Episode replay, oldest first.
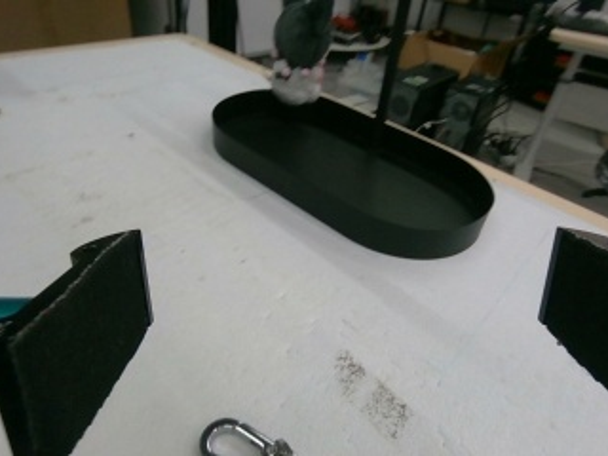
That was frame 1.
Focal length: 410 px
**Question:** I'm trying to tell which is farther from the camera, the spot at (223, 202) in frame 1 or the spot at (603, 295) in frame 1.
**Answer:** The spot at (223, 202) in frame 1.

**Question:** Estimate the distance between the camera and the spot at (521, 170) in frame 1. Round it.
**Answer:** About 174 centimeters.

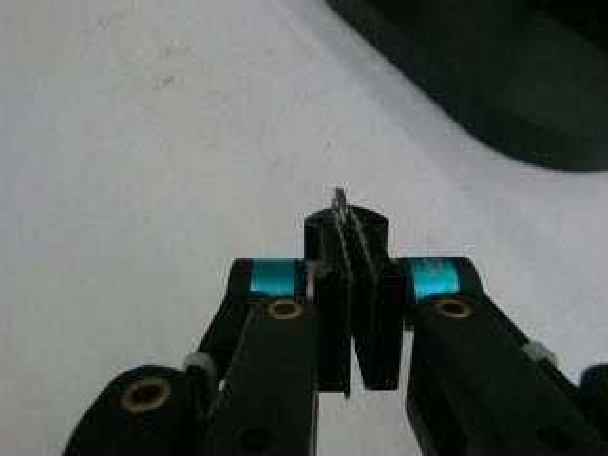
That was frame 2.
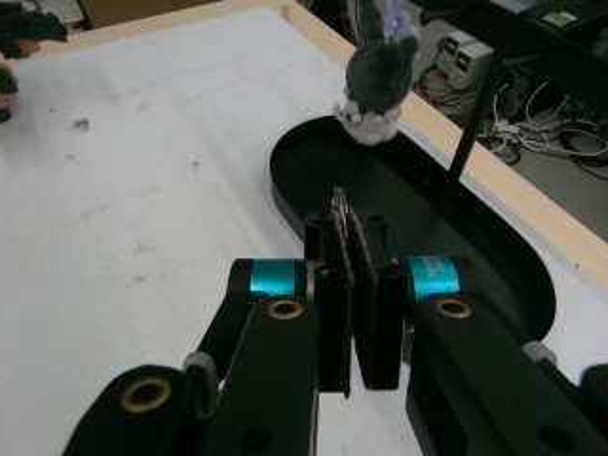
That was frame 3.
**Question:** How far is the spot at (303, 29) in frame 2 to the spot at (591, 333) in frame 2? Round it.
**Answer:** About 27 centimeters.

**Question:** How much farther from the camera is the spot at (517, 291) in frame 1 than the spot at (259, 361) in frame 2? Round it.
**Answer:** 24 centimeters.

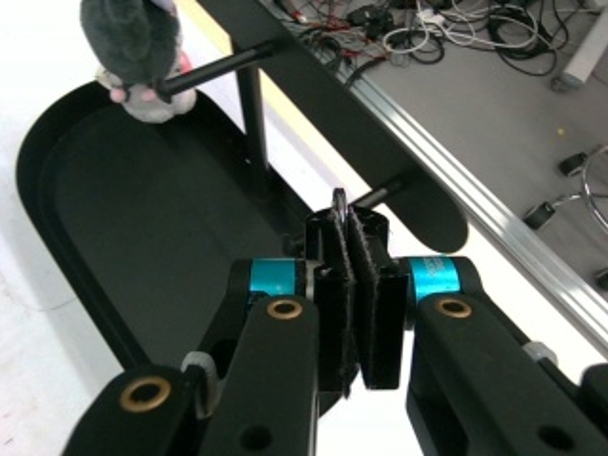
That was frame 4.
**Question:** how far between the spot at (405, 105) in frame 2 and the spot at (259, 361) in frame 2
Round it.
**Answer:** About 25 centimeters.

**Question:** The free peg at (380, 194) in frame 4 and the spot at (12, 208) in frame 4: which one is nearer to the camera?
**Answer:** The free peg at (380, 194) in frame 4.

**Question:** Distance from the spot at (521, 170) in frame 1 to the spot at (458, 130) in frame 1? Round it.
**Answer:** About 31 centimeters.

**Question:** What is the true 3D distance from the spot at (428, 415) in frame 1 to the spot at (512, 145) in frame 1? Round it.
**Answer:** About 206 centimeters.

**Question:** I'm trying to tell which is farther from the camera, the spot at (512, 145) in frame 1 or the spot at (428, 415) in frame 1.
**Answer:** The spot at (512, 145) in frame 1.

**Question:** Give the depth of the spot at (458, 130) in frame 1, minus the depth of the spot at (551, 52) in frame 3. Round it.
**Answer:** 149 centimeters.

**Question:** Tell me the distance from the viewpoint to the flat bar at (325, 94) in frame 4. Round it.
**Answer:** About 13 centimeters.

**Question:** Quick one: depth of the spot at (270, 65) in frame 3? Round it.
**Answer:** About 56 centimeters.

